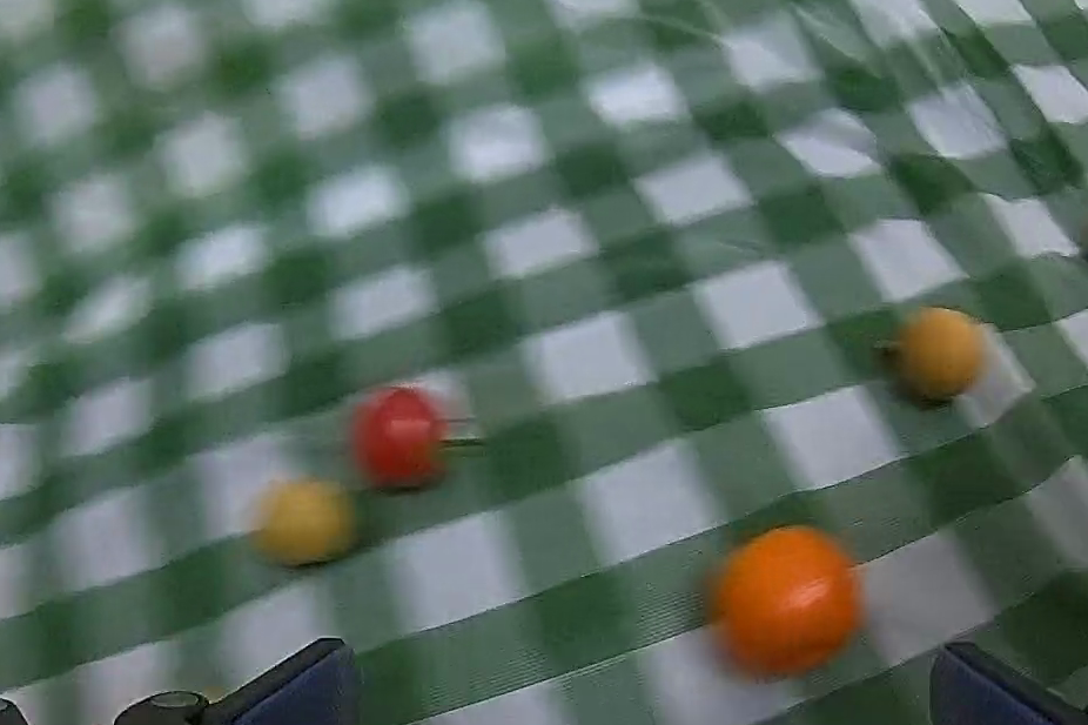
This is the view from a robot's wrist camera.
Query: Would nudging the camera rightward bring the orange fruit at (784, 599) closer to the middle of the view?
Result: yes
Query: Which half of the photo should I crop off to remove the orange fruit at (784, 599), right or left?
Result: right
